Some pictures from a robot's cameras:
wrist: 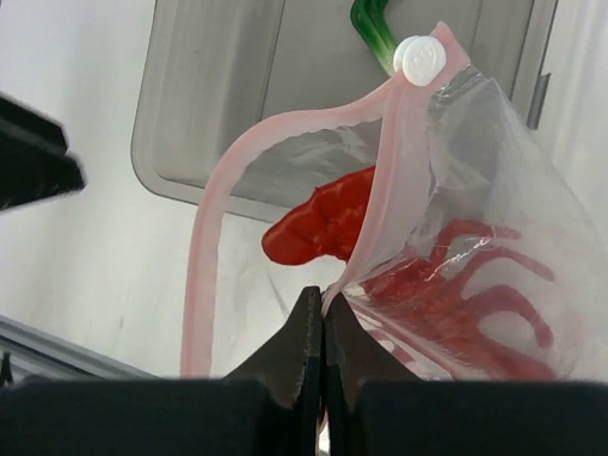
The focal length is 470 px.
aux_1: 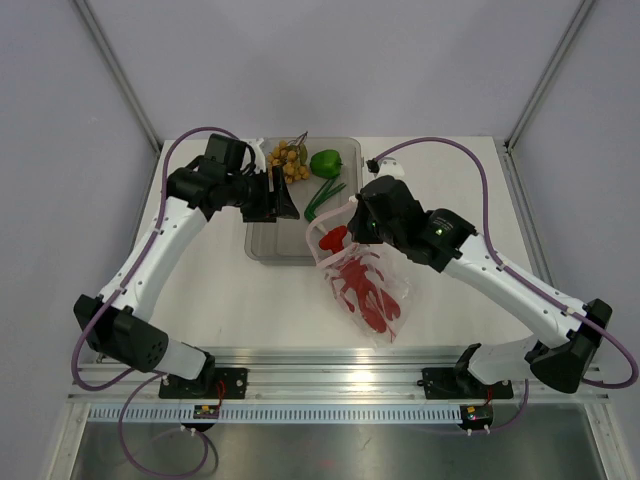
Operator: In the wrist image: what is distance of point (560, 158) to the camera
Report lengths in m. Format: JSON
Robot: {"value_m": 0.353}
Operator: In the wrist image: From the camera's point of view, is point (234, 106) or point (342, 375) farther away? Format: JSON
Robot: {"value": "point (234, 106)"}
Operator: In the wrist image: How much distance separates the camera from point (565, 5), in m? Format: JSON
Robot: {"value_m": 0.357}
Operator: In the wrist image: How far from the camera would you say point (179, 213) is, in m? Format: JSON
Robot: {"value_m": 0.492}
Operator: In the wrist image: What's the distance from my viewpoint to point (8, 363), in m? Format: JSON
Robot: {"value_m": 0.559}
